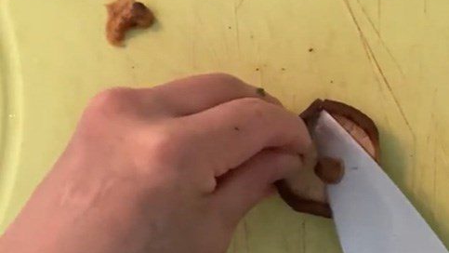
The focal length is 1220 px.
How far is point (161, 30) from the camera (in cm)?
55.7
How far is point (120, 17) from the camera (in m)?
0.55
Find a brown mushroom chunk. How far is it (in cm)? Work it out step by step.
Position in the image: (326, 168)
Opposite edges: (297, 210), (356, 109)
Span in pixels = √((356 - 297)² + (210 - 109)²) = 117 px
Actual span ≈ 5.1 cm
Distance from the camera = focal length · actual span / span in pixels = 1220 · 5.1 / 117 = 53.2 cm
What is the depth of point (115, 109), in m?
0.50
